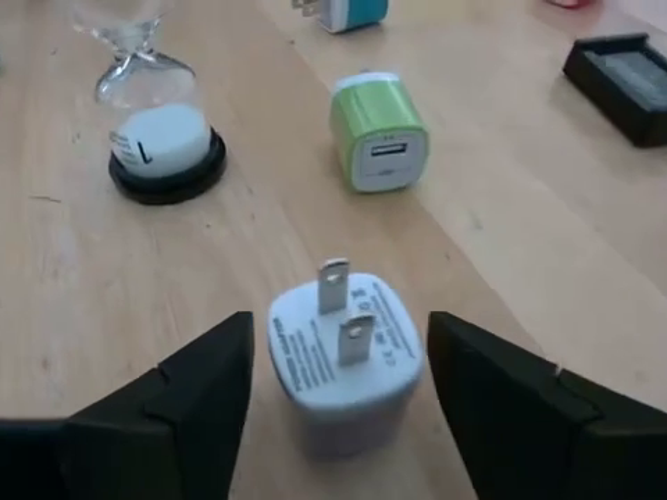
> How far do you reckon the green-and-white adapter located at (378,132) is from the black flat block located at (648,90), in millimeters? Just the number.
127
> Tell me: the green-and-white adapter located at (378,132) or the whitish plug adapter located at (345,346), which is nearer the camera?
whitish plug adapter
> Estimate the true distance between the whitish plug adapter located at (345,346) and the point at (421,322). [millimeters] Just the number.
55
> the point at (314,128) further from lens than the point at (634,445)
yes
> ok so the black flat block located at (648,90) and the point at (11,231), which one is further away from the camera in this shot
black flat block located at (648,90)
